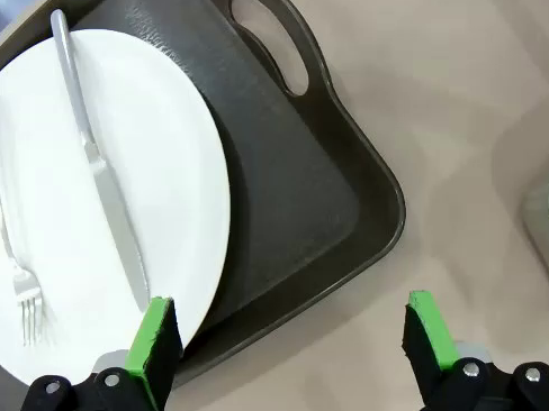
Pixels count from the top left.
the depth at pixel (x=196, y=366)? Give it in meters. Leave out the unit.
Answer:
0.220
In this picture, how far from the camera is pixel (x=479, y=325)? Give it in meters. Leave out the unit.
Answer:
0.221
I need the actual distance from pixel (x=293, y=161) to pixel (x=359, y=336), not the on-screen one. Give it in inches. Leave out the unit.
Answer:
4.4
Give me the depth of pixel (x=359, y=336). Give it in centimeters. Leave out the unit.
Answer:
23.2
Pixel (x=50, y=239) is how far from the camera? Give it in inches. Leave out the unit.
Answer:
10.0
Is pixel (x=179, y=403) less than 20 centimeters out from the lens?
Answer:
No.
